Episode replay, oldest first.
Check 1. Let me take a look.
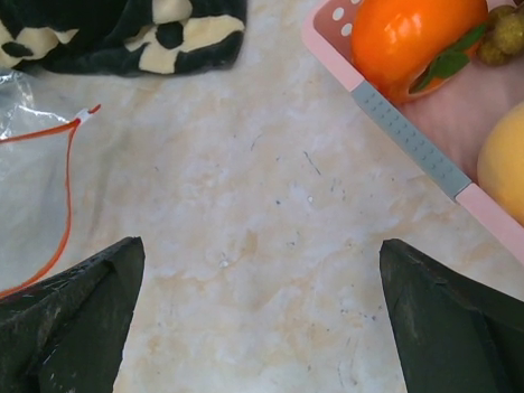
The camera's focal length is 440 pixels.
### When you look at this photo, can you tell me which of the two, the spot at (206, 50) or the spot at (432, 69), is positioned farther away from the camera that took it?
spot at (206, 50)

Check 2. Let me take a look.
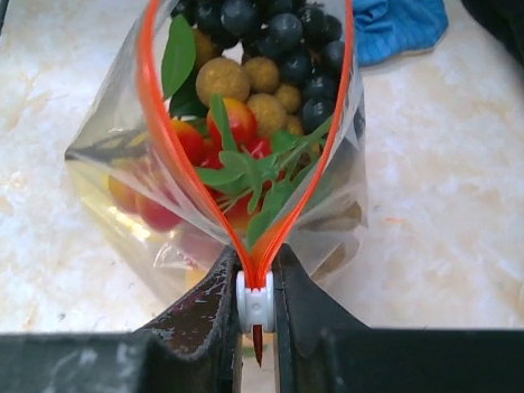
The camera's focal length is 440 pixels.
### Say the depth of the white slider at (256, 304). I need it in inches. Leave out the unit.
4.3

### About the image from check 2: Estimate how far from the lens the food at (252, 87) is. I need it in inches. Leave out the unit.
8.7

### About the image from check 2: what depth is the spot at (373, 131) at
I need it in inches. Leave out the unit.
16.3

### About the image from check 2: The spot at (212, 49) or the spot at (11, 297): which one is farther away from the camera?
spot at (11, 297)

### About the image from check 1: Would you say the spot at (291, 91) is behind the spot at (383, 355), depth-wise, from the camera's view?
yes

